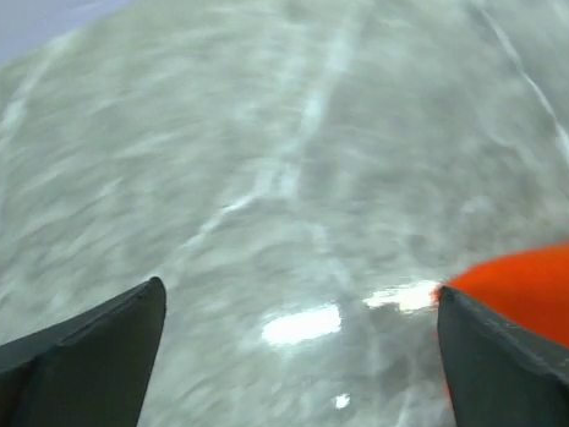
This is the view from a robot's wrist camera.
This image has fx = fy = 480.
Which of pixel (234, 50) and pixel (520, 308) is at the front, depth-wise? Reply in plain English.
Pixel (520, 308) is nearer.
What is the depth value of pixel (305, 120) (inches)? Reply in plain English.
10.7 in, roughly.
Between pixel (67, 399) and pixel (349, 50), what's closest to the camera? Reply in plain English.
Looks like pixel (67, 399).
